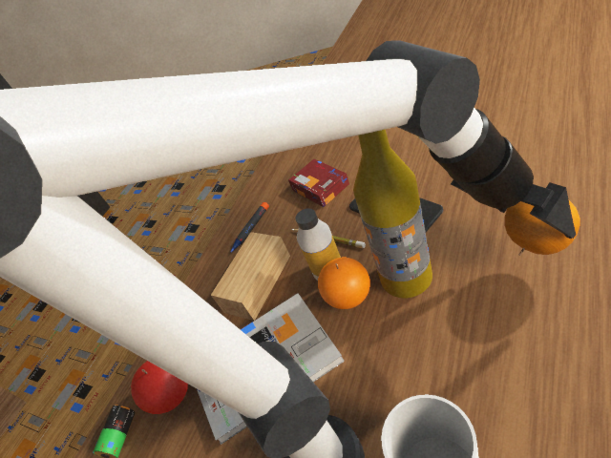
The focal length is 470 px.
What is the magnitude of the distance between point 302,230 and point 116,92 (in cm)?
45.6

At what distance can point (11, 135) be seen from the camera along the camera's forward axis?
0.18m

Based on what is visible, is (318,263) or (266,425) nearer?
(266,425)

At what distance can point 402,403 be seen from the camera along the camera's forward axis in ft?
1.50

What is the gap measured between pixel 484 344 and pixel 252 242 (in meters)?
0.38

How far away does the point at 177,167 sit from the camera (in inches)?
9.75

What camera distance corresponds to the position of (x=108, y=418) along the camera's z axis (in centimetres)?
63.9

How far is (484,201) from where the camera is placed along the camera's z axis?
49.1 cm

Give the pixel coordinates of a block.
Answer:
(251, 276)

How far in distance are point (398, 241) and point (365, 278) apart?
9.3 cm

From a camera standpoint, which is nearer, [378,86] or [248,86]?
[248,86]

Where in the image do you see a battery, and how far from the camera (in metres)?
(114, 432), 0.624 metres

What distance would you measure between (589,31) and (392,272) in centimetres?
74.8

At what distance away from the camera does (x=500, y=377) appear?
1.818 ft

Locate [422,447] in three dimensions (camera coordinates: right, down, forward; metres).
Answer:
(0.131, 0.245, 0.524)

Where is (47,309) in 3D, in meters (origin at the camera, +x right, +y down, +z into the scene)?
(-1.256, 0.392, 2.272)

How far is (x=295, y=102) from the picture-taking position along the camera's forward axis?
279 millimetres

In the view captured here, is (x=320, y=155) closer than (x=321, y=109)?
No

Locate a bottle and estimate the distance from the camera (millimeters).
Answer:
(315, 240), 665 millimeters

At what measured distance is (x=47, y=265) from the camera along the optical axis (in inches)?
8.50
